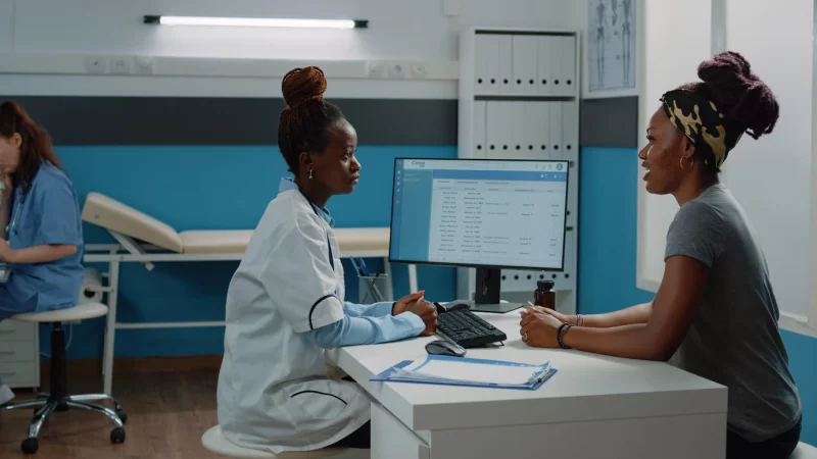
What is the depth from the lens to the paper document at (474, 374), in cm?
171.8
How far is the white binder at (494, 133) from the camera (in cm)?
461.7
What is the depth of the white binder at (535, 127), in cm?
464.8
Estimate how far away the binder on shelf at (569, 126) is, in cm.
469.9
